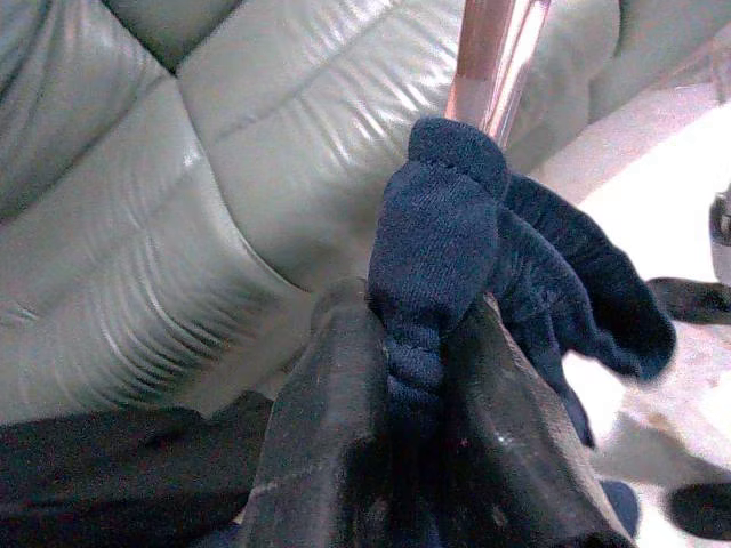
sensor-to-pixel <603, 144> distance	32.8 inches
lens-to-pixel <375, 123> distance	22.2 inches
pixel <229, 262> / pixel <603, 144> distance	27.0 inches
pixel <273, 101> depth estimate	26.1 inches
